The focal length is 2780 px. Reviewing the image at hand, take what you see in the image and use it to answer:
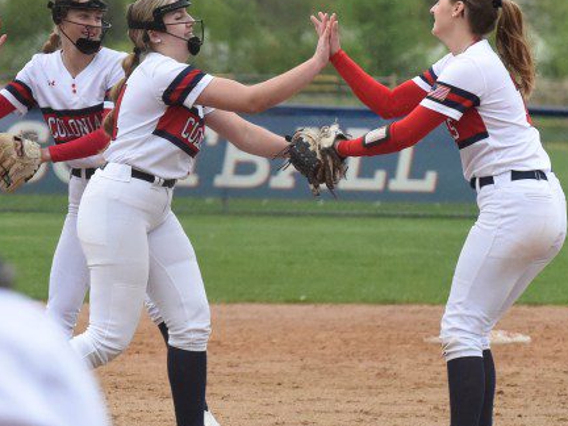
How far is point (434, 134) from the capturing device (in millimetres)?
32753

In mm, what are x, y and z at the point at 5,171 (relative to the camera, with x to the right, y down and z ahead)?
(-1170, -174, 11685)

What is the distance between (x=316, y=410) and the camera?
13.9 m

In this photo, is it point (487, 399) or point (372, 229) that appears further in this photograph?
point (372, 229)

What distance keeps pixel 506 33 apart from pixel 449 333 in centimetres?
116

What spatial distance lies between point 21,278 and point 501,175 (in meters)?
13.3

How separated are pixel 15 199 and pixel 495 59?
81.5ft

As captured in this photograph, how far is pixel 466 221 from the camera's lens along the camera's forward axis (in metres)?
33.1

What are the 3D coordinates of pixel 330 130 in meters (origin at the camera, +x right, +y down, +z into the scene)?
(0.18, -0.33, 11.01)

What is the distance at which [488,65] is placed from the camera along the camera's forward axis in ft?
33.7

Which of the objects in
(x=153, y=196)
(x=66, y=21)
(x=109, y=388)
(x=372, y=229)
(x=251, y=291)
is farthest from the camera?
(x=372, y=229)

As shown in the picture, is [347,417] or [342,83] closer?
[347,417]

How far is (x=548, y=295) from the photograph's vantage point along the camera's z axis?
75.6 ft

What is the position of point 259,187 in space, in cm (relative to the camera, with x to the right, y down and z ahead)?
(-29, -31, 3344)

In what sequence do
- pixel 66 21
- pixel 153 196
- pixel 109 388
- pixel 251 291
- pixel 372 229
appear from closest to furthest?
pixel 153 196
pixel 66 21
pixel 109 388
pixel 251 291
pixel 372 229

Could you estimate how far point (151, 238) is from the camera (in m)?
10.8

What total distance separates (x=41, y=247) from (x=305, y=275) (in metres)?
3.79

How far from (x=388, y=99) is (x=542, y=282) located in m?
13.7

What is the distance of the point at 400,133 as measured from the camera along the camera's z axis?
10.3m

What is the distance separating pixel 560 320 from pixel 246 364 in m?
4.23

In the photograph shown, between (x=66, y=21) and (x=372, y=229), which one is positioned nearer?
(x=66, y=21)

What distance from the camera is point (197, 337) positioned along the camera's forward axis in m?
10.9

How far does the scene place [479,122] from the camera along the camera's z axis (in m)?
10.3
